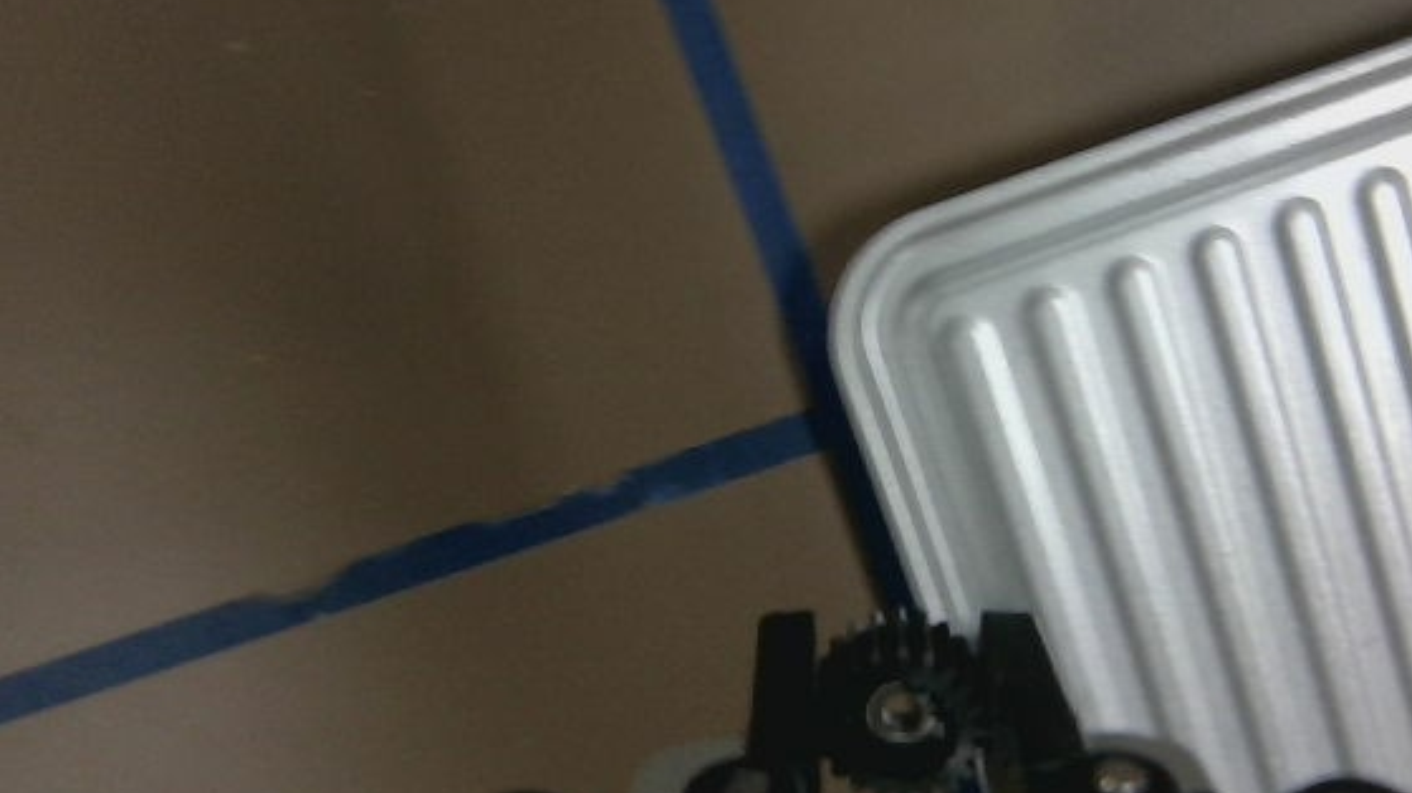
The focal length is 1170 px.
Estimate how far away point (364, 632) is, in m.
0.258
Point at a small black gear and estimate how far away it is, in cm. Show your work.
Location: (897, 690)
Edges: (823, 715), (978, 697)
Apparent span = √((978 - 823)² + (715 - 697)²) = 156 px
Physical span ≈ 1.8 cm
Depth = focal length × physical span / apparent span = 1170 × 1.8 / 156 = 13.5 cm
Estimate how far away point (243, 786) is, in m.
0.261
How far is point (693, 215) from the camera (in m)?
0.252
